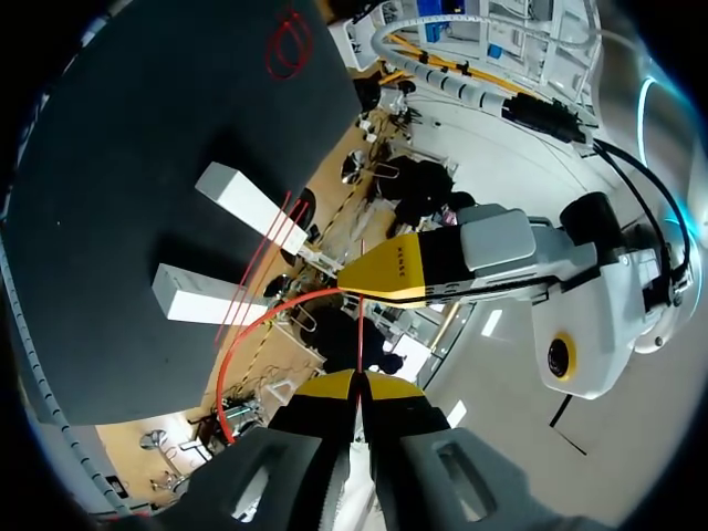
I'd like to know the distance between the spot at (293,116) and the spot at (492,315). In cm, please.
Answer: Somewhere around 517.0 centimetres.
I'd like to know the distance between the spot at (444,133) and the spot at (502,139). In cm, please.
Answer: Somewhere around 78.4 centimetres.
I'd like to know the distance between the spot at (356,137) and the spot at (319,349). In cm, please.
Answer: Somewhere around 186.3 centimetres.
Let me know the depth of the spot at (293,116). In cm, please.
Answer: Estimated at 44.7 centimetres.
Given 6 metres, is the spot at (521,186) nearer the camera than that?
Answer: yes
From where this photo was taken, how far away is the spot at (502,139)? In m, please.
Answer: That's 1.939 metres.
